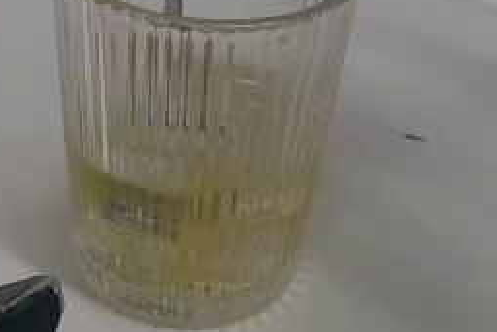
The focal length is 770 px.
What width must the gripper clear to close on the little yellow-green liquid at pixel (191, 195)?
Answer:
2.4 in.
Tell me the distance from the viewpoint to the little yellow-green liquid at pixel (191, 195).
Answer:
7.1 in.
